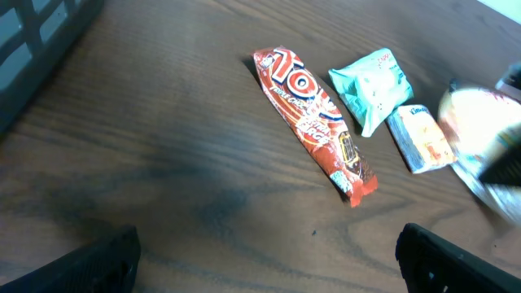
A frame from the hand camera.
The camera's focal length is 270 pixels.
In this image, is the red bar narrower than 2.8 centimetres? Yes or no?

No.

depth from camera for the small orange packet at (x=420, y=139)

Looks like 28.3 centimetres.

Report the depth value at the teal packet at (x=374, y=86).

Maybe 28.1 centimetres.

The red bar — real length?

Roughly 16.3 centimetres at its longest.

